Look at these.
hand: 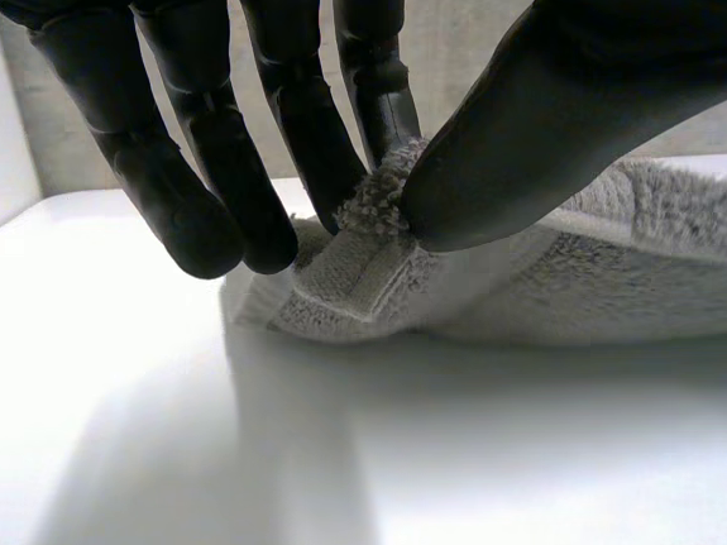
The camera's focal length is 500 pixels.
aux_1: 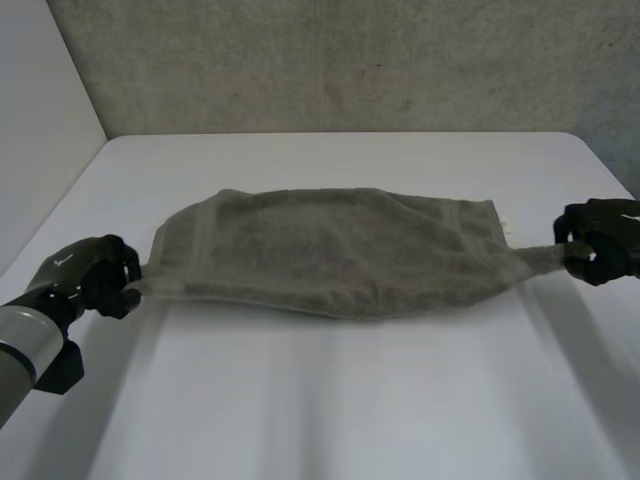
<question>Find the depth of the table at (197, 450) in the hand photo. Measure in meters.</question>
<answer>0.222 meters</answer>
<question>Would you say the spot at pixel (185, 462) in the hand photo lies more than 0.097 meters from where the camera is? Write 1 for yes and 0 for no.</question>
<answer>1</answer>
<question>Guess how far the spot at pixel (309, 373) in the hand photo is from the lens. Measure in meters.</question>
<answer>0.269 meters</answer>
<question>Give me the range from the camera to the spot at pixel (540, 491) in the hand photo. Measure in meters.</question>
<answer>0.202 meters</answer>
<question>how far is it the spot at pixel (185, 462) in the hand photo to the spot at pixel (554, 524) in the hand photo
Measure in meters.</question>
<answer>0.154 meters</answer>
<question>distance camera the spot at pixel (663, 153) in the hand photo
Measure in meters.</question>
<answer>0.844 meters</answer>
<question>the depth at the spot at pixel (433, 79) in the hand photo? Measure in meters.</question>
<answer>0.721 meters</answer>
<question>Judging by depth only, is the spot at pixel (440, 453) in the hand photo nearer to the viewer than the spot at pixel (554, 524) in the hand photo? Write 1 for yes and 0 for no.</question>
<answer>0</answer>
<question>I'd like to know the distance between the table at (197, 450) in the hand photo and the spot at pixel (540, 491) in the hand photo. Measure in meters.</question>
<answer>0.149 meters</answer>
